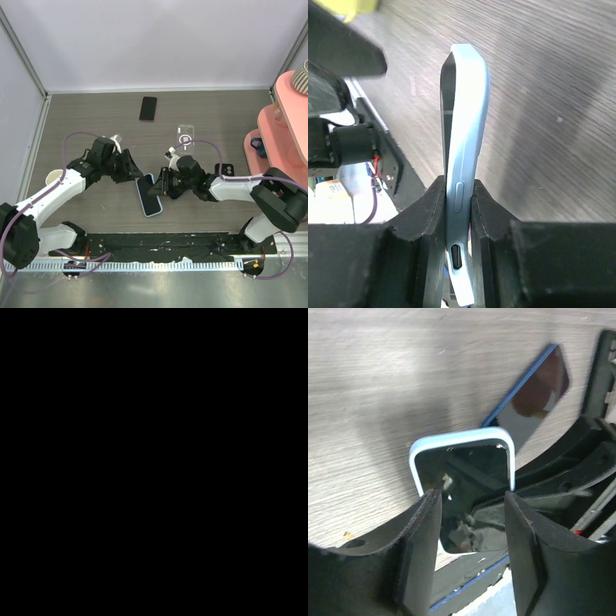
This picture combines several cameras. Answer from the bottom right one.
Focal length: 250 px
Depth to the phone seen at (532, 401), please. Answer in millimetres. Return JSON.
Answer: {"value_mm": 299}
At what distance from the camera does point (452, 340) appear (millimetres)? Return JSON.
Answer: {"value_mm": 219}
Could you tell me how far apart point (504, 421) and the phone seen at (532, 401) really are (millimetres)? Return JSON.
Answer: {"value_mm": 49}
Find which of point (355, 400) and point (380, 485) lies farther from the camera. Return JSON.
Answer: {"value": "point (380, 485)"}
